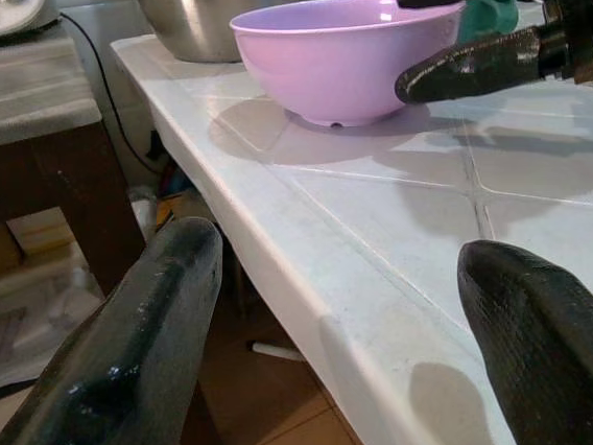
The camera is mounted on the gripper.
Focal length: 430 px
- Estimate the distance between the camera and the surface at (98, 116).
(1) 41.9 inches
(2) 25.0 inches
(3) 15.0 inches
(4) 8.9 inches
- 3
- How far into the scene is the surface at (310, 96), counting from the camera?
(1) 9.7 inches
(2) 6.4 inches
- 1
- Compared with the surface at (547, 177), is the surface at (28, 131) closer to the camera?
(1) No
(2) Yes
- 1
